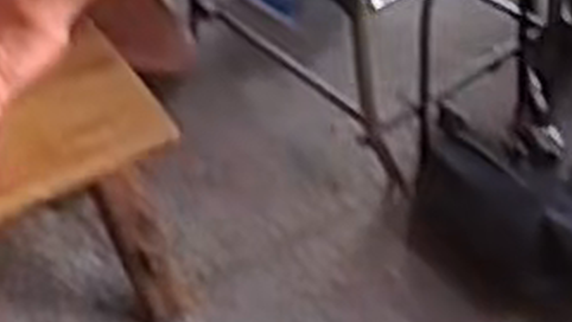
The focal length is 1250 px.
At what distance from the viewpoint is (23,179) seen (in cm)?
92.3

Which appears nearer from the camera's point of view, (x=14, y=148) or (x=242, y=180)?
(x=14, y=148)

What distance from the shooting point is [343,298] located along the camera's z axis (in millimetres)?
1073

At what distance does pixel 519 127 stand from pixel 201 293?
372 mm

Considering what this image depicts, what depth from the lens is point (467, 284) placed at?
108.4 centimetres

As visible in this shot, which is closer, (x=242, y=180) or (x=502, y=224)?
(x=502, y=224)

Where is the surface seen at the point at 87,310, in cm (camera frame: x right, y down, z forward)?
(-16.6, 12.6, 107.5)

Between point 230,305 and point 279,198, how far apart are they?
0.14 m

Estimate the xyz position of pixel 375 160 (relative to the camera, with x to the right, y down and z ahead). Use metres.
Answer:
(0.084, -0.001, 1.163)

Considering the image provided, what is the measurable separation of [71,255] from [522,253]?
393mm

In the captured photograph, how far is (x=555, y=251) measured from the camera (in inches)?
41.30

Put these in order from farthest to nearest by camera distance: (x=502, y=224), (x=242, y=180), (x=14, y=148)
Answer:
(x=242, y=180) > (x=502, y=224) > (x=14, y=148)

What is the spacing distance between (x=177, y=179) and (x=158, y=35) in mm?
176

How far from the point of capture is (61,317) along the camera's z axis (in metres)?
1.07

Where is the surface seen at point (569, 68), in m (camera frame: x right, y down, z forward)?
(0.299, -0.098, 1.299)

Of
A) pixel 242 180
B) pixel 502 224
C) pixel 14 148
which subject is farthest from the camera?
pixel 242 180

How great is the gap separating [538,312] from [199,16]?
472 millimetres

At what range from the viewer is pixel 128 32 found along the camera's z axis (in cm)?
125.6

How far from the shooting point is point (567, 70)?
4.263 feet

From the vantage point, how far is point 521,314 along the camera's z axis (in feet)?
3.46

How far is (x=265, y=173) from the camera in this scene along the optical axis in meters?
1.19

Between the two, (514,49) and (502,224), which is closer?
(502,224)

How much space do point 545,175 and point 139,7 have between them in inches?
17.05
